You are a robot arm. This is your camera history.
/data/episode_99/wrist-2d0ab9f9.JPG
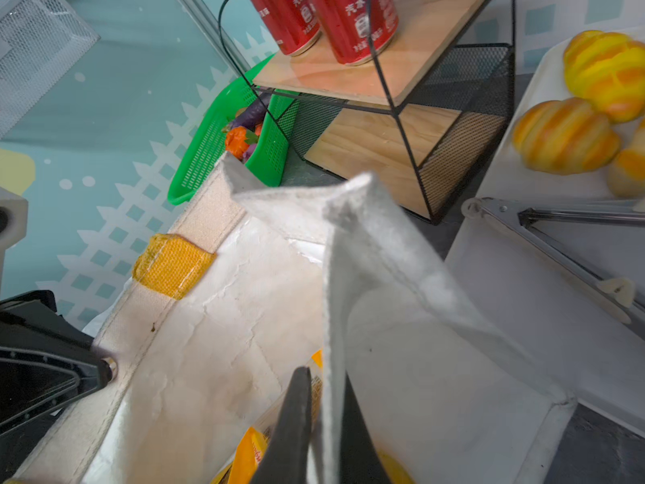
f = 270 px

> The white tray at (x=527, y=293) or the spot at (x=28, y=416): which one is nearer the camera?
The spot at (x=28, y=416).
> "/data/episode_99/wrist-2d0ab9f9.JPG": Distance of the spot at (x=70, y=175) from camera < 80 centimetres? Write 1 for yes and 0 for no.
1
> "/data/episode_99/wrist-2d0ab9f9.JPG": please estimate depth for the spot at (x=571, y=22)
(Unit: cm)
Approx. 32.0 centimetres.
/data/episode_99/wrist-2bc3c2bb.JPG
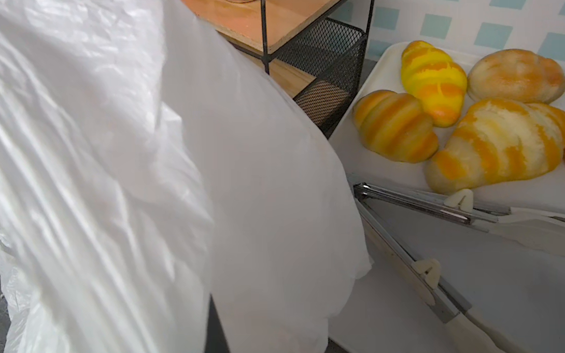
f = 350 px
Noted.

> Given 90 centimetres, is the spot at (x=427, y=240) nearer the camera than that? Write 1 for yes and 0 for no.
1
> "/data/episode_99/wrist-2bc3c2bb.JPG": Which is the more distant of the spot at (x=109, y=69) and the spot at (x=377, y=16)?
The spot at (x=377, y=16).
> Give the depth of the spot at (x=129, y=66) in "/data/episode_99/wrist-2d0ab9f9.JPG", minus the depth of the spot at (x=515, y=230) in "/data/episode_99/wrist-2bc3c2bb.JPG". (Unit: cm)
21.9 centimetres.
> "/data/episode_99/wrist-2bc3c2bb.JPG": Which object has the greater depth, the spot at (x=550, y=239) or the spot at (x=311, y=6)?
The spot at (x=550, y=239).
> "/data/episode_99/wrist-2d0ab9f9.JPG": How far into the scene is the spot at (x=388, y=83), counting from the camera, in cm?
Approx. 21.7 centimetres.
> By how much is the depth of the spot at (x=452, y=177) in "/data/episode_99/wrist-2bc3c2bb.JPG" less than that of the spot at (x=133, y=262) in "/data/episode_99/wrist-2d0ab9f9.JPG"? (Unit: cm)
29.5 centimetres.
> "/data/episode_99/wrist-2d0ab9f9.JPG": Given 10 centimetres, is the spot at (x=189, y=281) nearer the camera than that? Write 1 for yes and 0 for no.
0
